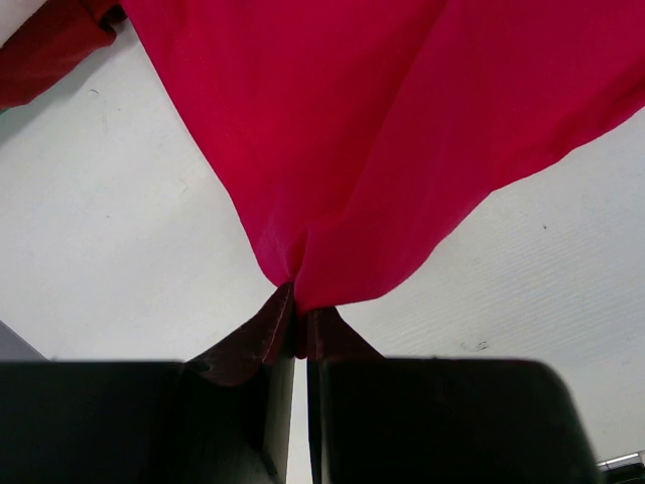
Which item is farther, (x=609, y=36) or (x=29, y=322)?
(x=29, y=322)

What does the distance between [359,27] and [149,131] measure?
0.123m

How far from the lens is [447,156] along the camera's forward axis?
0.182 m

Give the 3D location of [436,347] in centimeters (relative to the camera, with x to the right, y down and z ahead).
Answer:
(7.7, 6.4, 25.4)

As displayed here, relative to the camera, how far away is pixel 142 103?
0.209 meters

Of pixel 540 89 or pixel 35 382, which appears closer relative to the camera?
pixel 35 382

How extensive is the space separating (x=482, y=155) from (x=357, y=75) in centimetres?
7.0

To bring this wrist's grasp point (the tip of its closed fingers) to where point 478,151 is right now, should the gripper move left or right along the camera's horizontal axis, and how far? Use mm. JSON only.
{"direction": "right", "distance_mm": 80}

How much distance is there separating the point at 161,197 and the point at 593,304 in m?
0.260

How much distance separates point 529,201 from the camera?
204 millimetres

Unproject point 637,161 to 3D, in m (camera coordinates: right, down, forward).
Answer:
(0.155, -0.042, 0.189)

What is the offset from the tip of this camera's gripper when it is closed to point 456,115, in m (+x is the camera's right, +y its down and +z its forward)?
(0.067, -0.076, 0.026)

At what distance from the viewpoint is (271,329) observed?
0.320ft

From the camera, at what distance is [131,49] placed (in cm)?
19.7

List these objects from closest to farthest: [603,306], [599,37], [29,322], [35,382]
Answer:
1. [35,382]
2. [599,37]
3. [603,306]
4. [29,322]

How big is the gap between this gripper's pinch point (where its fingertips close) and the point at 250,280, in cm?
10.8

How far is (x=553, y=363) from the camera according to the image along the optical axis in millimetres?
247

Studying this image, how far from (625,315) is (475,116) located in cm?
15.4

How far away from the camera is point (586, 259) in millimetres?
214

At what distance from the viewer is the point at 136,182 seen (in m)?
0.230

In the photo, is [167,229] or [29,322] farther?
[29,322]

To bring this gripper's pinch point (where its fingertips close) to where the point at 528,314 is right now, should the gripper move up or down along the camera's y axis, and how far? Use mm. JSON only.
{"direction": "down", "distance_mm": 23}

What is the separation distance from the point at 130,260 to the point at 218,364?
20.9 cm

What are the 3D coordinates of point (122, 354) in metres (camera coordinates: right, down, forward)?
(-0.148, 0.080, 0.296)

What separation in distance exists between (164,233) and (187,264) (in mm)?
24

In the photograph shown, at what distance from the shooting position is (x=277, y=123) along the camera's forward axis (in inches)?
7.91

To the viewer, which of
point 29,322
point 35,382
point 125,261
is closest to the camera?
point 35,382
